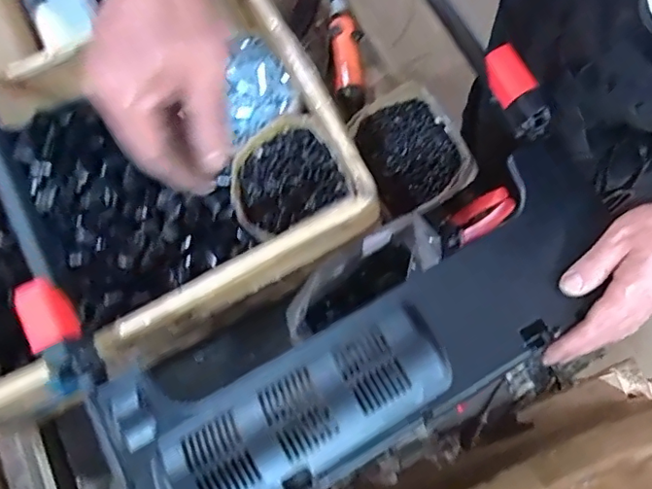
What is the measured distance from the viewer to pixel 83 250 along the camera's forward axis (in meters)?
0.717

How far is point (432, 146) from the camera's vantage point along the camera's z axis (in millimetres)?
719

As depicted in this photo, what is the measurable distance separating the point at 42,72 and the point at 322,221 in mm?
394

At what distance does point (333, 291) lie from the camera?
69.0 centimetres

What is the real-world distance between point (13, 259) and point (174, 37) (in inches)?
19.99

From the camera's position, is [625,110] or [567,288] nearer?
[567,288]

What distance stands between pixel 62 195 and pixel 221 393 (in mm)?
385

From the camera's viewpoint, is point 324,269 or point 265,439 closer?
point 265,439

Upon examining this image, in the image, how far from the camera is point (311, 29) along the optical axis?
0.900 m

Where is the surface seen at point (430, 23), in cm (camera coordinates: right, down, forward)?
(25.7, -53.7, 129.9)

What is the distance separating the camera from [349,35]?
823 millimetres

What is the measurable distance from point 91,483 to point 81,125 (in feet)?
1.445

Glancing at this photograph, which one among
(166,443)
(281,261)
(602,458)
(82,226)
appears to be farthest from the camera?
(82,226)

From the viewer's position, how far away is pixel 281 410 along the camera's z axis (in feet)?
1.565

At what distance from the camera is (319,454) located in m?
0.458

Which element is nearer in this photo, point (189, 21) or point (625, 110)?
point (189, 21)

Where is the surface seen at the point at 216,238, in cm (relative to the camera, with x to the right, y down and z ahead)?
(-13.3, -0.8, 71.0)

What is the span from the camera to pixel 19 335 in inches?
27.15

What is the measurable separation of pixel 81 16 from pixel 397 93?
19.45 inches

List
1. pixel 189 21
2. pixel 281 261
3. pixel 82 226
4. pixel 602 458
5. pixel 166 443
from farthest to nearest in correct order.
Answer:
pixel 82 226
pixel 281 261
pixel 166 443
pixel 602 458
pixel 189 21

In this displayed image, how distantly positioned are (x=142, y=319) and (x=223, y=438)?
0.529 ft

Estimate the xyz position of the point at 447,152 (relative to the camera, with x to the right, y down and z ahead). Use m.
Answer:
(0.162, -0.122, 0.707)

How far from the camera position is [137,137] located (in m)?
0.367
